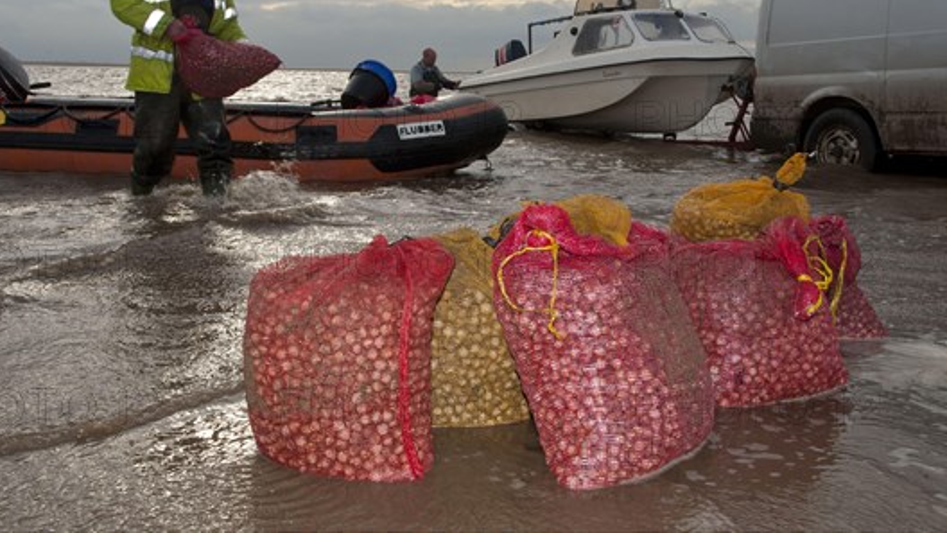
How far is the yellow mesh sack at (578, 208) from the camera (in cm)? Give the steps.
Opposite edges: (491, 229), (627, 240)
Actual span ~ 36.5 cm
Span in pixels = sqrt((627 - 491)**2 + (240 - 229)**2) = 136 px
Focal length ~ 960 px
Distance = focal length * actual span / span in pixels = 960 * 36.5 / 136 = 257.6 cm
